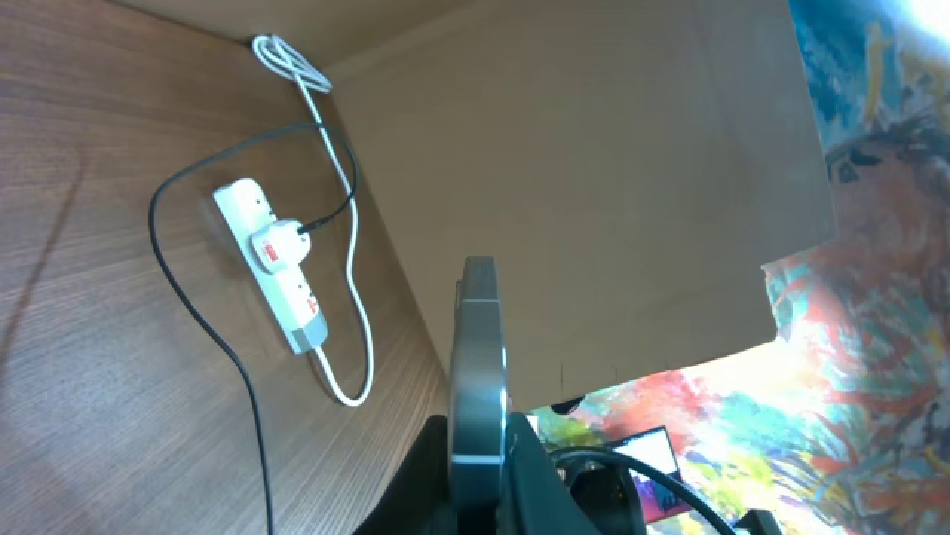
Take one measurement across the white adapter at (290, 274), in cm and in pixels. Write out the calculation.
Physical span: about 20.1 cm
Edge pixels: (242, 179), (323, 339)
Span in pixels = sqrt((323 - 242)^2 + (339 - 179)^2) = 179 px
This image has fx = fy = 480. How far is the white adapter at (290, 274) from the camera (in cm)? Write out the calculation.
Depth = focal length * physical span / span in pixels = 480 * 20.1 / 179 = 53.9 cm
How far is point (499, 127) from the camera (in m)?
0.853
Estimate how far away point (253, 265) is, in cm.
51.9
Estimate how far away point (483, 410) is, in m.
0.070
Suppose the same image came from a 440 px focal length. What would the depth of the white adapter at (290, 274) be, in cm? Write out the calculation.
Depth = focal length * physical span / span in pixels = 440 * 20.1 / 179 = 49.4 cm
